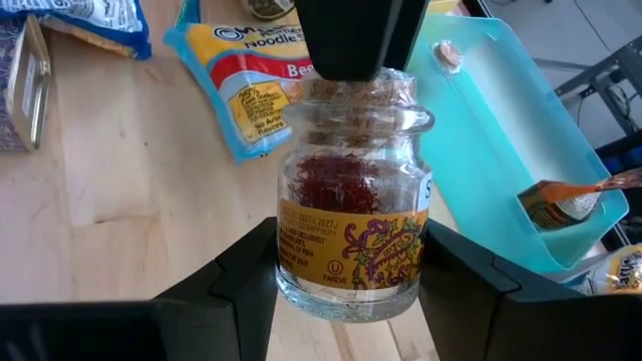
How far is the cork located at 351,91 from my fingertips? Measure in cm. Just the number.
5.2

